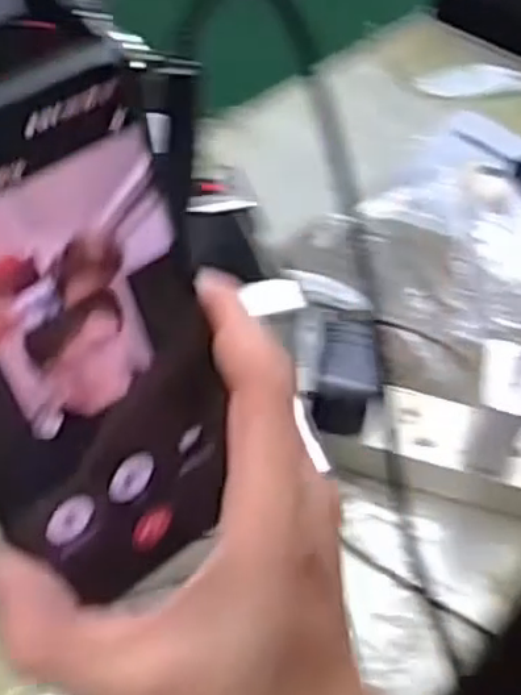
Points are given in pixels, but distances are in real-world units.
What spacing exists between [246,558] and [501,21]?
0.787 meters

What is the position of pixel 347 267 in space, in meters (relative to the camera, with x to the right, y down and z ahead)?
(0.067, -0.063, 0.646)

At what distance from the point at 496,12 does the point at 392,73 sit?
132 mm

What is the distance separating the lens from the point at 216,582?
0.787ft

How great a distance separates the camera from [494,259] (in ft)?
2.128

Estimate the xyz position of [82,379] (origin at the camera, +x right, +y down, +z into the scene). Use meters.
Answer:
(-0.047, 0.007, 0.226)

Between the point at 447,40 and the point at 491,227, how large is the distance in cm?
31.1

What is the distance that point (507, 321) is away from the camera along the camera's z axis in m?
0.612

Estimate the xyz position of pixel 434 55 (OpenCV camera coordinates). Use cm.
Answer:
(18.4, -31.0, 87.0)

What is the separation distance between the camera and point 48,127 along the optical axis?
0.186 m

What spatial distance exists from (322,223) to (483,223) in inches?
5.07

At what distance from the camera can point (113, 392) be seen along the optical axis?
0.769 ft

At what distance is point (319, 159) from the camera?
73.2cm

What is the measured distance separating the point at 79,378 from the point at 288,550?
74 millimetres

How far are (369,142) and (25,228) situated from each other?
1.999 ft

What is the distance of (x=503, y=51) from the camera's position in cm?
87.3

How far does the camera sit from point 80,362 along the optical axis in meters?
0.223

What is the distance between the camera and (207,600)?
0.240m
